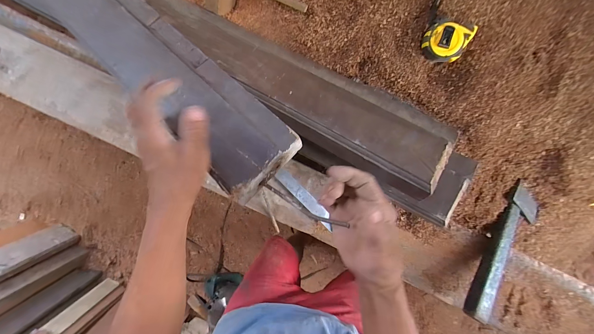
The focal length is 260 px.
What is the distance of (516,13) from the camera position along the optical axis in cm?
44.2

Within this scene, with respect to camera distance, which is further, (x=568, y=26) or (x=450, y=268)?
(x=450, y=268)

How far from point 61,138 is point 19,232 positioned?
1.744 ft

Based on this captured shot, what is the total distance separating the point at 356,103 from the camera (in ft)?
1.390

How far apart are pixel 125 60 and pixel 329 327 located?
622mm

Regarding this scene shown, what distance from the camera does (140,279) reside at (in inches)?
11.72

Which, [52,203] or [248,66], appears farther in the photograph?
[52,203]

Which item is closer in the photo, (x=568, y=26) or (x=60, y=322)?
(x=568, y=26)

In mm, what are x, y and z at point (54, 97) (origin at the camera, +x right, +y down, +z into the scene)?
(-526, -150, 556)

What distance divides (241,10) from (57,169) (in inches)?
57.23

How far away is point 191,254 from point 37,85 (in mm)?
935

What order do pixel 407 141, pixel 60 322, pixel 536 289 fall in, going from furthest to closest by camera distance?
pixel 60 322 > pixel 536 289 > pixel 407 141

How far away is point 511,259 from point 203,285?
1.248 m

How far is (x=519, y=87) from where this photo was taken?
462 millimetres

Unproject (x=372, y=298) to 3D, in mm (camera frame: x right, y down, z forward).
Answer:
(93, 162, 317)

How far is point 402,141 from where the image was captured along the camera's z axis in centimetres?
39.9

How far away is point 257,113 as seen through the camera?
14.94 inches

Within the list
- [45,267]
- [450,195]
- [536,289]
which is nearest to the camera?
[450,195]

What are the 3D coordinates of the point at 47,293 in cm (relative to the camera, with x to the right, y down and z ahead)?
(-113.2, 57.5, 116.3)

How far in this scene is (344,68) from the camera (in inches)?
19.47

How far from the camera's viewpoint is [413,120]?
0.426 m

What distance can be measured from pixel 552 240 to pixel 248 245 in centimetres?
113.4

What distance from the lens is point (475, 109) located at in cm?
47.5
